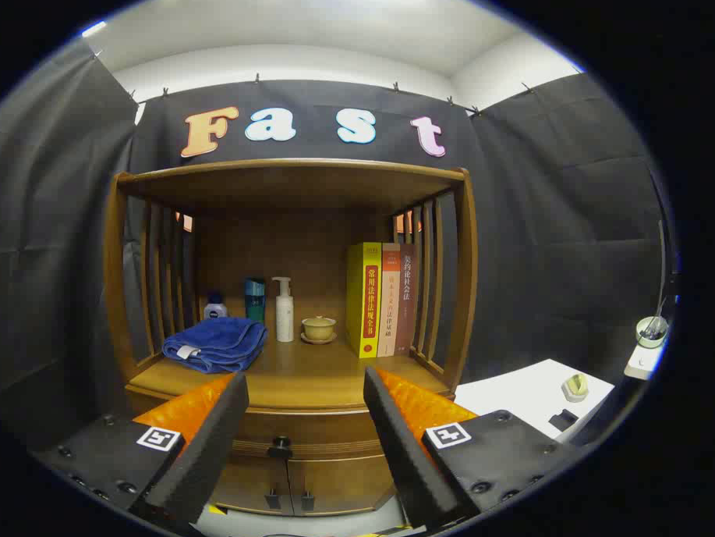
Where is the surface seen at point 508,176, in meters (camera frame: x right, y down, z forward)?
(0.863, -0.565, 1.138)

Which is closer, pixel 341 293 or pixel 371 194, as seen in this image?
pixel 371 194

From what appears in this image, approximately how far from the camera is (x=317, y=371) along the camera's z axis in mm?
456

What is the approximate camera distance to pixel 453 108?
1.110 m

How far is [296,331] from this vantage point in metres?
0.662

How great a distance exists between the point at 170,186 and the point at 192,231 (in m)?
0.291

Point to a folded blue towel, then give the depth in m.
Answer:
(216, 345), 0.406 m

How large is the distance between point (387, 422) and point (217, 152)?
1167mm

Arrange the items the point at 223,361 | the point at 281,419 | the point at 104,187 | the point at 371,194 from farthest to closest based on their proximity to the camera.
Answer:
the point at 104,187 > the point at 371,194 > the point at 223,361 > the point at 281,419

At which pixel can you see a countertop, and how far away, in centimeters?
(312, 380), 41.5 centimeters

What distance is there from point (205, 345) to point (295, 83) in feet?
4.470

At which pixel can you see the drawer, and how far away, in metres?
(301, 435), 0.315 metres

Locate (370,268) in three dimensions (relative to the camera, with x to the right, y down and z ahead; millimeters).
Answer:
(29, -1, 540)

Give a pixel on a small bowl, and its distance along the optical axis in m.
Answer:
[318, 328], 0.592 m

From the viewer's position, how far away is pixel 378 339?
53.8cm

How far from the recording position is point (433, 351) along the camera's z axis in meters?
0.468

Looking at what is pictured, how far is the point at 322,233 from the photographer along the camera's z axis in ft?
2.280

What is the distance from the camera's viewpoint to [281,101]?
36.24 inches

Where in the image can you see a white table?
(530, 392)

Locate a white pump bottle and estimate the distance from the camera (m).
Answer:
[284,310], 0.622 m

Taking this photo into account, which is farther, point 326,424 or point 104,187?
point 104,187

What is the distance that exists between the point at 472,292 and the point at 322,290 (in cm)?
42.4

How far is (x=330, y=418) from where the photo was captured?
1.052 ft
